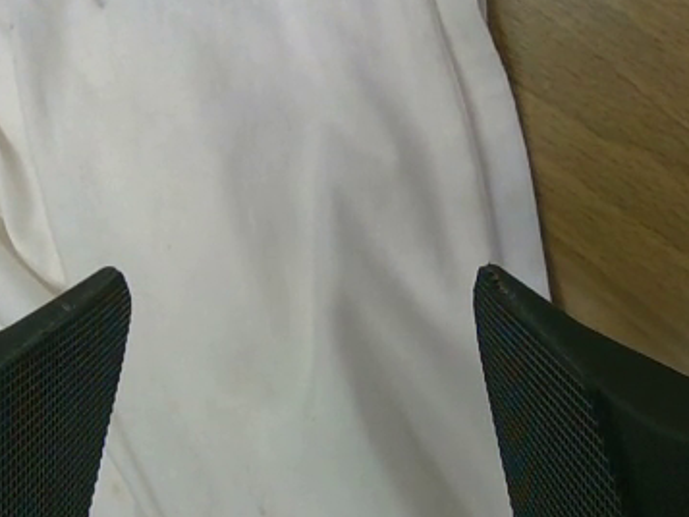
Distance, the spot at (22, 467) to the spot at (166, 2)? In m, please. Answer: 0.169
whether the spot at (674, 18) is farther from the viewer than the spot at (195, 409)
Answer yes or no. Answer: No
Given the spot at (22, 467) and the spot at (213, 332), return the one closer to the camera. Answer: spot at (22, 467)
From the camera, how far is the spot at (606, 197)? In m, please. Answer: 0.206
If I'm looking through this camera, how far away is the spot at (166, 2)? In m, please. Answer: 0.232
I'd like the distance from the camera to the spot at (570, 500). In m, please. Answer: 0.099
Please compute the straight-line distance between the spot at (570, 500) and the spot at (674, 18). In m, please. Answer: 0.141
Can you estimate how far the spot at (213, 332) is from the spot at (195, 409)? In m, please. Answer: 0.027
